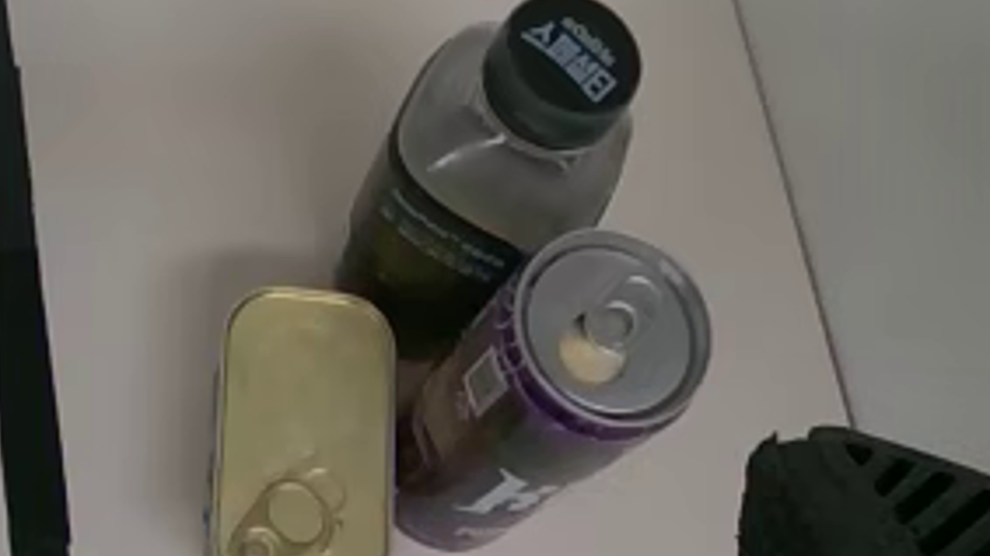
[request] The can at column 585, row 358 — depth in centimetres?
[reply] 35.2
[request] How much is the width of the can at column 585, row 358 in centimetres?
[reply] 5.1
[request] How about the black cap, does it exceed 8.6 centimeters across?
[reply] Nope.
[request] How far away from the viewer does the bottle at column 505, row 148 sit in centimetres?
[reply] 37.9
